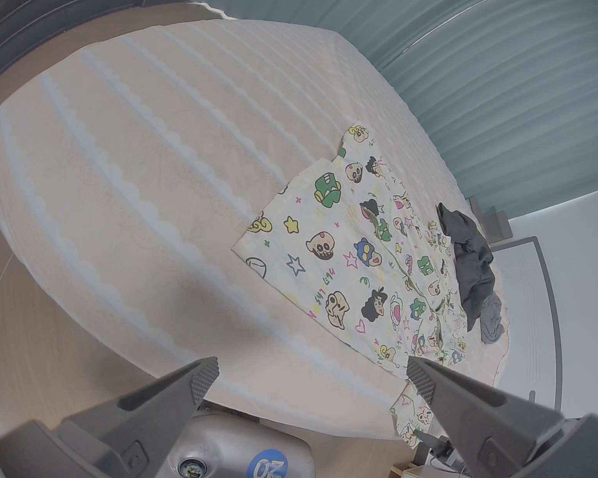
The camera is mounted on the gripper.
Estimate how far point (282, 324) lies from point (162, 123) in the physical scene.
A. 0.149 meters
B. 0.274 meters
B
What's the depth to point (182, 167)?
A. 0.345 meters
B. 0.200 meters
B
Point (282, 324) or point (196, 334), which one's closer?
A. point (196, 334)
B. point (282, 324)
A
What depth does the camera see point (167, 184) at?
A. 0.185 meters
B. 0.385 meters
A
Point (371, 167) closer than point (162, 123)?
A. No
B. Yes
A
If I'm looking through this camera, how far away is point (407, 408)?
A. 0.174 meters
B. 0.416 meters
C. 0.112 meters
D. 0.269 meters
D
